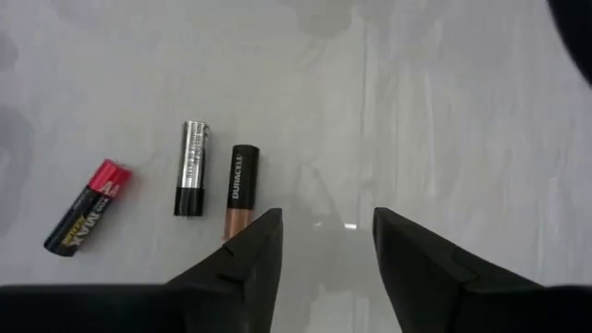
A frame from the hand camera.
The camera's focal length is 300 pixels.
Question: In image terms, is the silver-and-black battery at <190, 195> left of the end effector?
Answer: yes

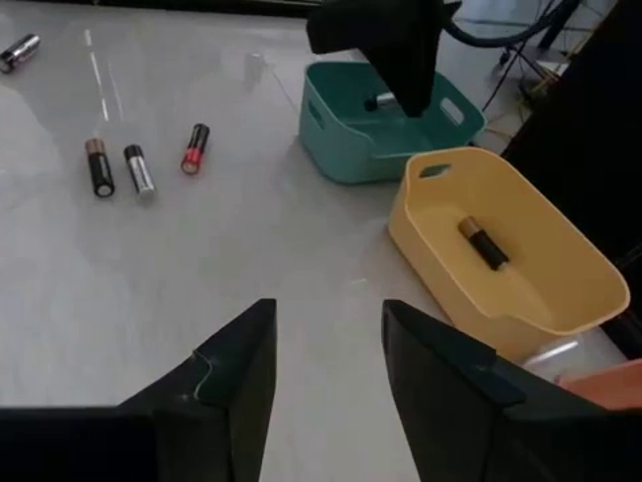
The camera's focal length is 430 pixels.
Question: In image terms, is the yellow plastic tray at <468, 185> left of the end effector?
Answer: no

